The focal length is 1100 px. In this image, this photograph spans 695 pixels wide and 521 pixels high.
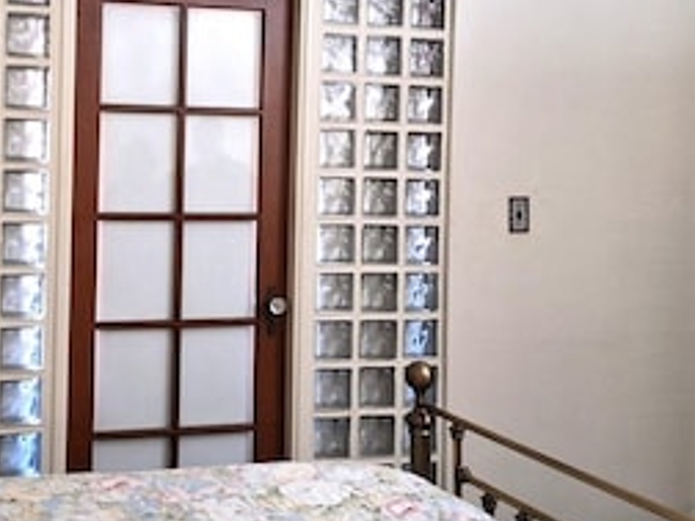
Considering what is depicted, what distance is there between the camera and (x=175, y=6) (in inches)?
135

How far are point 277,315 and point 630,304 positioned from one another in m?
1.29

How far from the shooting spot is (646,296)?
4.14m

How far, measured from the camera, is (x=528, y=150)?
3906 millimetres

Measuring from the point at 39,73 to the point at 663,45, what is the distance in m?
2.23

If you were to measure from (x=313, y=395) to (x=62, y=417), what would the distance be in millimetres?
842

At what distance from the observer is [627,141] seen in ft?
13.3

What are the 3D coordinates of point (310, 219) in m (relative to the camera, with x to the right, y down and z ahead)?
(-0.13, -0.14, 3.64)

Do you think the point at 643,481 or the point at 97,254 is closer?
the point at 97,254

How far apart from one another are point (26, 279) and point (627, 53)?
7.37 feet

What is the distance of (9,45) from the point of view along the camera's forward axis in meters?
3.17

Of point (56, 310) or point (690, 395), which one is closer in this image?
point (56, 310)

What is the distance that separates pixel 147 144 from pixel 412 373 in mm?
1210

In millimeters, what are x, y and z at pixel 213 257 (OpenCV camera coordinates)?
(-438, -9, 3586)

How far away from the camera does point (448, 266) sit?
12.6 feet

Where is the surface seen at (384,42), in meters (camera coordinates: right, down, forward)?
(0.12, -0.74, 3.72)

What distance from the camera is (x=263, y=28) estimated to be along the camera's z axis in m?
3.56

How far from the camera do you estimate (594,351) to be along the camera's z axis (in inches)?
160

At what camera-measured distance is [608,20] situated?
3.99m

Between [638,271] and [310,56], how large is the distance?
1437 millimetres
